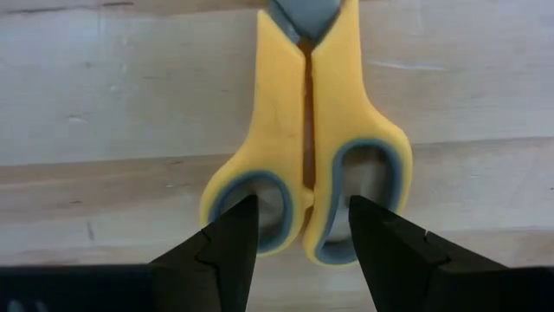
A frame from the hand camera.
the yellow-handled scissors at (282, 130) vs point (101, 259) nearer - The yellow-handled scissors at (282, 130).
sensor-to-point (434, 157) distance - 9.4 cm.
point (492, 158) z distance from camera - 9.4 cm.
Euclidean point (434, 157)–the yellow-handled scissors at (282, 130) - 5.4 cm.
